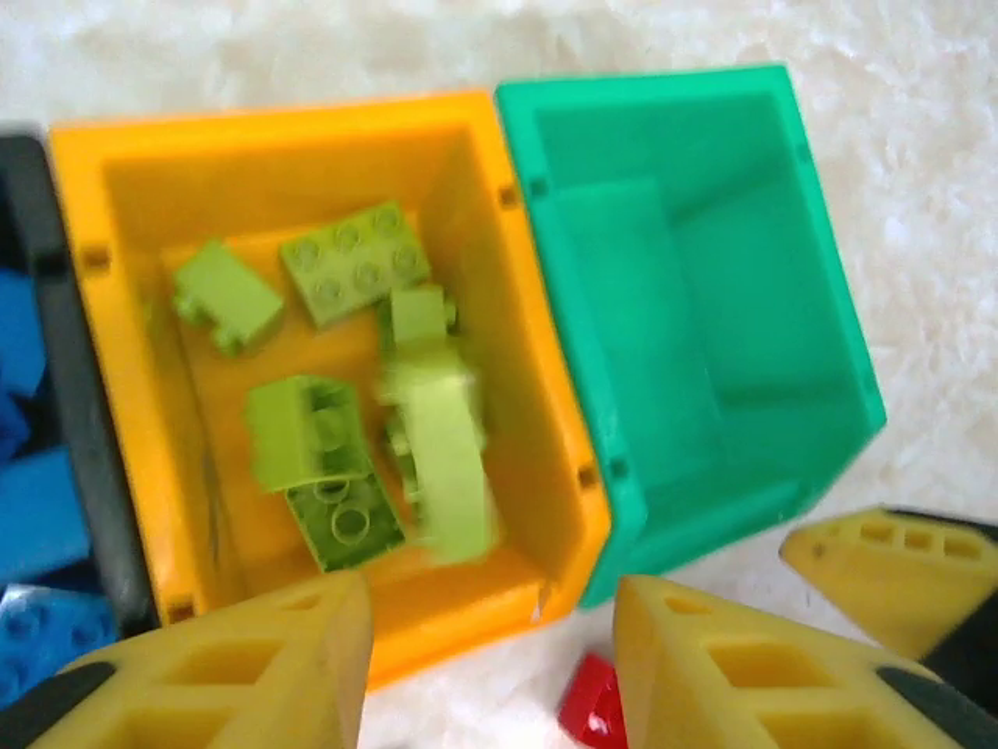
Say whether I should move up or down, in my camera's view, to point at the red lego at x=590, y=713. In this camera frame, the fingers aim at the red lego at x=590, y=713 once they move down.
Say whether I should move up or down, in my camera's view, to point at the orange-yellow container at x=147, y=188. In this camera frame, the fingers aim at the orange-yellow container at x=147, y=188 once they move up.
Does the orange-yellow container at x=147, y=188 lie left or right of the jaws? Relative to the gripper, the orange-yellow container at x=147, y=188 is on the left.
Estimate how much forward motion is left before the fingertips come level with the red lego at x=590, y=713. Give it in inches. For the fingertips to be even with the red lego at x=590, y=713, the arm must advance 3 in.
Suppose you drive the end effector forward by 3 in. Would you still come up short of the orange-yellow container at x=147, y=188? Write 1 for yes and 0 for no. 1
which way to nudge the arm for the red lego at x=590, y=713, left or right Measured against the claw, the red lego at x=590, y=713 lies right.
